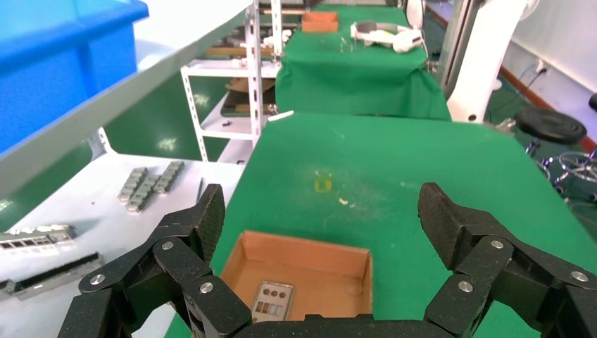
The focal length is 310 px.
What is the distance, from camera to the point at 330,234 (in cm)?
48.6

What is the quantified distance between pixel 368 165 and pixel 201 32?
39.2 centimetres

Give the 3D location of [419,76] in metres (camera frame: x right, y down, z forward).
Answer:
(0.447, -0.357, 1.129)

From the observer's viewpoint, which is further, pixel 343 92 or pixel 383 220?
pixel 343 92

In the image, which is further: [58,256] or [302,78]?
[302,78]

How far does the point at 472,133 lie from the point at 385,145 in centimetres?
22.8

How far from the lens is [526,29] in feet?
9.026

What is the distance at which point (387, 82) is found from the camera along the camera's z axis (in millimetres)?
1142

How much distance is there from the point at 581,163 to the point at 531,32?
4.761 ft

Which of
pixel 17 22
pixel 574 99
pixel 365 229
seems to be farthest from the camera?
pixel 574 99

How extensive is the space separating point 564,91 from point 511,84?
2.171ft

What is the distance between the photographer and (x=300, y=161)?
0.631m

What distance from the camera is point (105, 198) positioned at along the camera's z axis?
0.720 m

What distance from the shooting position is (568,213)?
1.723ft

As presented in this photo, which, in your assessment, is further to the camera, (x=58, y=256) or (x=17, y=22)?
(x=58, y=256)

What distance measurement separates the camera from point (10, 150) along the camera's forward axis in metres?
0.173

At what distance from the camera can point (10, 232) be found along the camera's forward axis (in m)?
0.610

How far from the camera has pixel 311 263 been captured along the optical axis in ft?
1.395

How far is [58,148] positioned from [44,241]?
563 mm

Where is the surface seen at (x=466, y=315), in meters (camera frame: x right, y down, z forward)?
(0.042, 0.035, 0.076)

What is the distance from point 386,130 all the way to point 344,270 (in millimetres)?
418

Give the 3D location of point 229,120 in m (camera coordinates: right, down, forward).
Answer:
(-0.382, -0.288, 1.672)

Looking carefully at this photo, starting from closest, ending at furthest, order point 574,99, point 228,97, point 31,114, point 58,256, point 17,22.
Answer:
point 31,114 < point 17,22 < point 58,256 < point 228,97 < point 574,99
